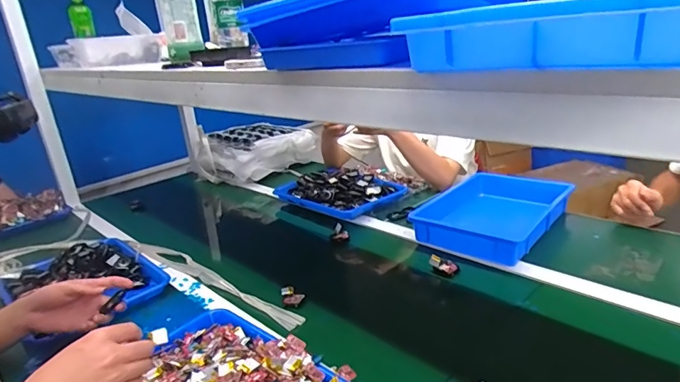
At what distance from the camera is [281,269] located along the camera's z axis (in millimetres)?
1922

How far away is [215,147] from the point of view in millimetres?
1498

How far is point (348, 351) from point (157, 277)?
39.1 centimetres

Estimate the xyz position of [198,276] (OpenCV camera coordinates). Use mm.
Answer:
(-282, 170, 888)

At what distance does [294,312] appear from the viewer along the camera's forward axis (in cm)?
76.3

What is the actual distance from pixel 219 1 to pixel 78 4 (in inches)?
25.64

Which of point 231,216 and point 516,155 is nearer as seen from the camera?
point 231,216

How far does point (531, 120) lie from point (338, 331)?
547 mm

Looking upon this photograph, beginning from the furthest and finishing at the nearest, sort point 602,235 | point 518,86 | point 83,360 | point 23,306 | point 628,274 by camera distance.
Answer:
point 602,235 → point 628,274 → point 23,306 → point 83,360 → point 518,86

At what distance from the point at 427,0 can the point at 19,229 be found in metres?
1.233

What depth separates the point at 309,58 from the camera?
0.502m

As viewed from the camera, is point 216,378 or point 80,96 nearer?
point 216,378

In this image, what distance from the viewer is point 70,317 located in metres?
0.686

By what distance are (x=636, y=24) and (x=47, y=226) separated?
4.682ft

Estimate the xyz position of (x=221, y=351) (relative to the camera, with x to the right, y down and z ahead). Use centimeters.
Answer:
(-16.5, 22.4, 62.2)

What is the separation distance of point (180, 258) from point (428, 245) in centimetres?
53.5

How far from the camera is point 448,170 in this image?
3.937 ft

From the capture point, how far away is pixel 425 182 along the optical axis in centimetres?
125.2

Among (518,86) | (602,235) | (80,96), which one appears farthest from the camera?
(80,96)

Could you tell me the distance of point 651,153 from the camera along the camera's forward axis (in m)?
0.285

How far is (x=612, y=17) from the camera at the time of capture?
0.264m

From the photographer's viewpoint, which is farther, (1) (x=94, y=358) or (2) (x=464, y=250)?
(2) (x=464, y=250)

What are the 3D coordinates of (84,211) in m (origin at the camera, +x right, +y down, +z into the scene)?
(-0.762, 0.063, 1.332)
